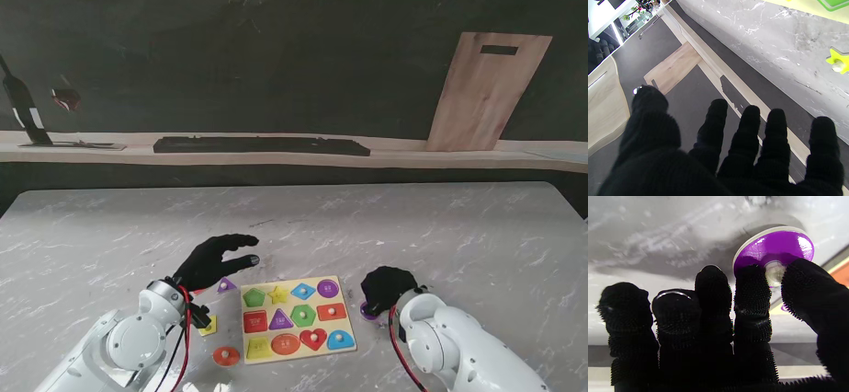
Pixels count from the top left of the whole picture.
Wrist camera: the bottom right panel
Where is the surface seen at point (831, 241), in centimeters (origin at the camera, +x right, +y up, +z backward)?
(6.4, 3.0, -8.5)

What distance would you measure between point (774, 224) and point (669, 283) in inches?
3.28

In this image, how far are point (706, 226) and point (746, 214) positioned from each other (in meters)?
0.019

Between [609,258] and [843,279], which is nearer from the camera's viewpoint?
[609,258]

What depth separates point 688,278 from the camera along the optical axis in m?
0.112

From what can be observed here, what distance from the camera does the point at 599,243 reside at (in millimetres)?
75

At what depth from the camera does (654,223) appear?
0.221 feet

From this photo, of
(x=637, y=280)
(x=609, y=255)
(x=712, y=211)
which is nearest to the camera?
(x=712, y=211)

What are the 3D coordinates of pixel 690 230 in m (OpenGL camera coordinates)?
(-0.014, 0.031, -0.073)

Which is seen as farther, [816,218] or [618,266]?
[618,266]

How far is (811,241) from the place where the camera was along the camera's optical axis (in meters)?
0.076

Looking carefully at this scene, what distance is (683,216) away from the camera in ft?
0.215

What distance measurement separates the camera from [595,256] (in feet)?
0.274

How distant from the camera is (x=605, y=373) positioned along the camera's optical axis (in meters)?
0.332

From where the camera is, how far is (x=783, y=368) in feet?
1.714

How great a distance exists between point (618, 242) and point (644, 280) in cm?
3.8

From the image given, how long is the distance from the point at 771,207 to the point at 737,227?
0.054 ft
